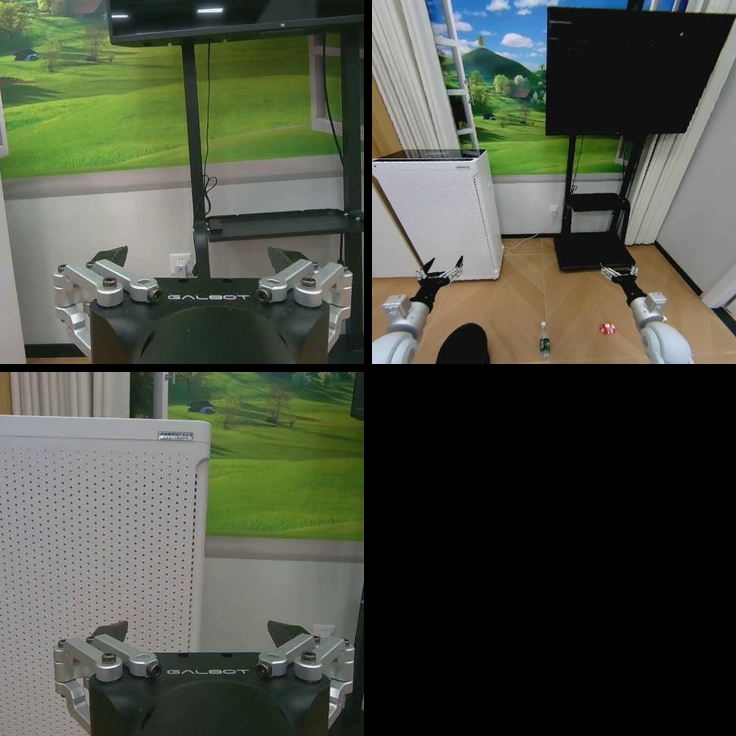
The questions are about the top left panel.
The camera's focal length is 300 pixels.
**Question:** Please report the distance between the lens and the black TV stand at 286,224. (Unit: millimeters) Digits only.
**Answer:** 905

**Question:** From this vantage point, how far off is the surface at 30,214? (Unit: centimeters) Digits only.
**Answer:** 120.0

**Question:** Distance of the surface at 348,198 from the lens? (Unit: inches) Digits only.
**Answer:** 39.2

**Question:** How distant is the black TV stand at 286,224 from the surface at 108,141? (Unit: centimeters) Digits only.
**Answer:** 70.9

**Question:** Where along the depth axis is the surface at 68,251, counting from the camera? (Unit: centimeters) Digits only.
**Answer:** 120.8

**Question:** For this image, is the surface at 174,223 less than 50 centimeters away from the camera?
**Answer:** No.

